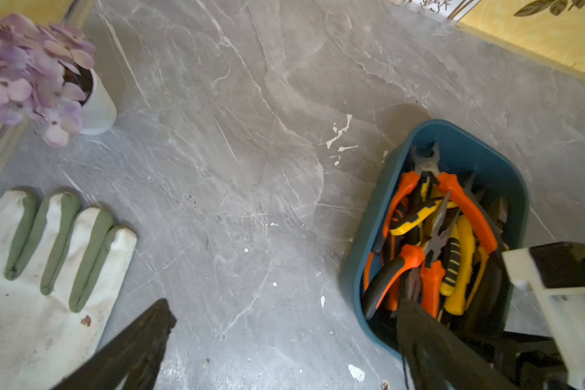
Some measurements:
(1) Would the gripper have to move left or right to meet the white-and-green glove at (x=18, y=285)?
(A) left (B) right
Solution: (A) left
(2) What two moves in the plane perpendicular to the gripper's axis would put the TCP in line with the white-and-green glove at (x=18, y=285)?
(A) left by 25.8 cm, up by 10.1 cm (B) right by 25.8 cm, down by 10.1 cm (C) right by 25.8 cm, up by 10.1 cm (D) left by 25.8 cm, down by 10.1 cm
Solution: (D) left by 25.8 cm, down by 10.1 cm
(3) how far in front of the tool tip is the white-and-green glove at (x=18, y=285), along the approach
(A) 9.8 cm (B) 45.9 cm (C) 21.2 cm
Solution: (A) 9.8 cm
